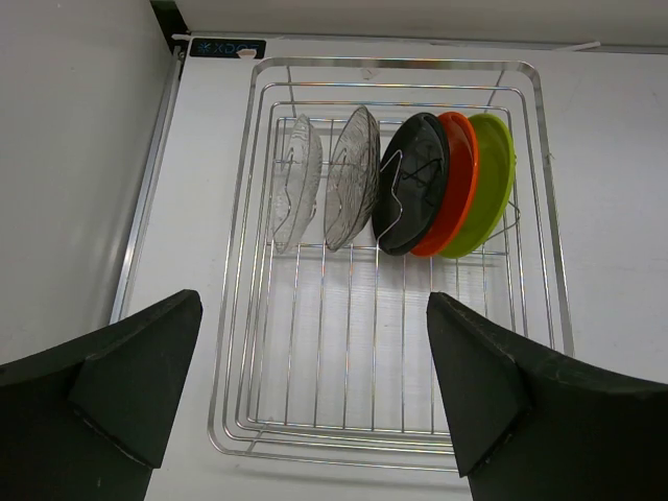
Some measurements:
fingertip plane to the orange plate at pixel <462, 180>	204 mm.
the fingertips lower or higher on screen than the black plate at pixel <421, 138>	Lower.
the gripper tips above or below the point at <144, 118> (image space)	Below.
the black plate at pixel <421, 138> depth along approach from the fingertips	269 mm.
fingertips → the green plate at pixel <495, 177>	293 mm.
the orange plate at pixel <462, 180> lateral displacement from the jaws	Right: 127 mm.
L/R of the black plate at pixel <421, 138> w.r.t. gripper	Right.
